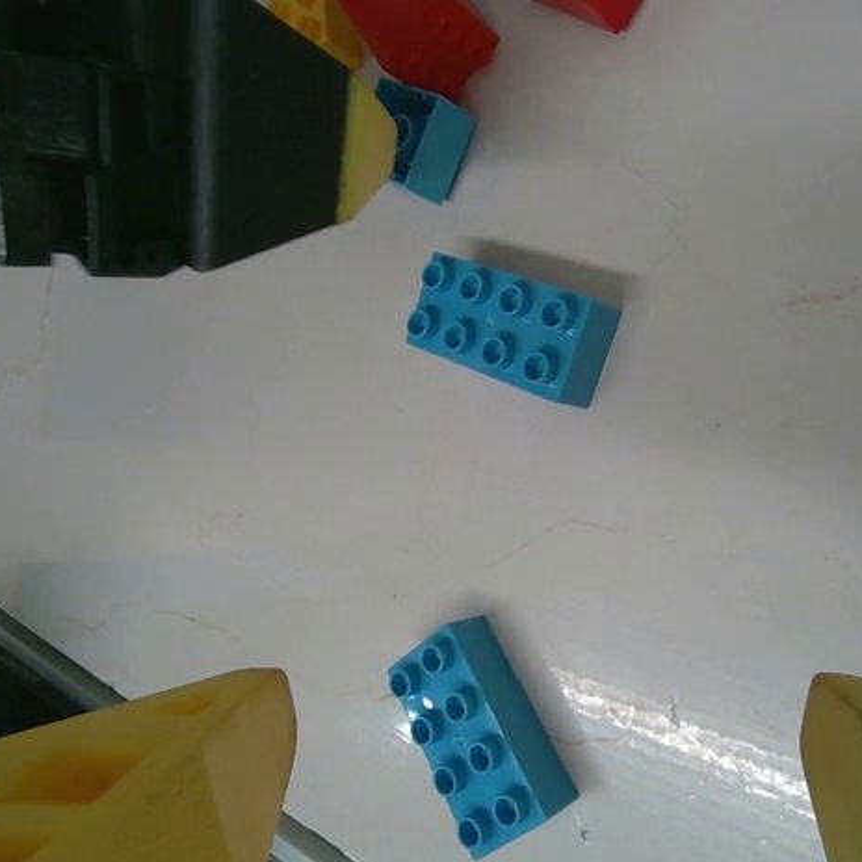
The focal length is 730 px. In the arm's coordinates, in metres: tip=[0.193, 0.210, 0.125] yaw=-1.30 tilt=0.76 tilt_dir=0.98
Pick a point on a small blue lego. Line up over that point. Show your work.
Small blue lego: pixel (437, 129)
Going straight down, the gripper lands at: (779, 607)
Offset right in the image ≈ -0.102 m
Offset up in the image ≈ 0.150 m
Image right, in the arm's axes = (cos(yaw), sin(yaw)) = (cos(-1.30), sin(-1.30)) = (0.267, -0.964)
Image up, in the arm's axes = (-sin(yaw), cos(yaw)) = (0.964, 0.267)
Move = offset right × image right + offset up × image up = -0.102 × (0.267, -0.964) + 0.150 × (0.964, 0.267) = (0.117, 0.138) m
Target = tip + move = (0.193, 0.210) + (0.117, 0.138) = (0.310, 0.348) m
Distance to move = √(0.117² + 0.138²) = 0.181 m
Lined up before moving (within 0.02 m)? 0.181 ≥ 0.02, so no
